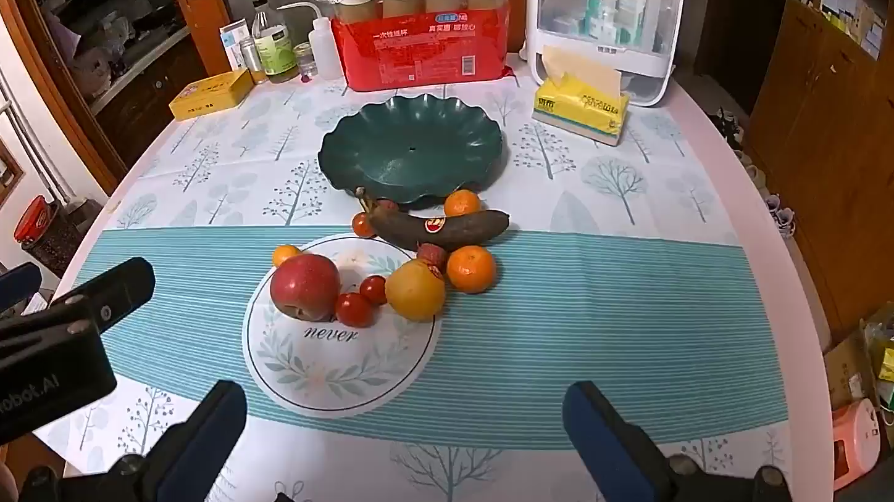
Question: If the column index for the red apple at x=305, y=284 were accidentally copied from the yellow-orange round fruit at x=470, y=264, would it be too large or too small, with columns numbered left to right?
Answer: too large

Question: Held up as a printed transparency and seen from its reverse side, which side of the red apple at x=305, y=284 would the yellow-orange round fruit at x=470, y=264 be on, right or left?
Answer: left

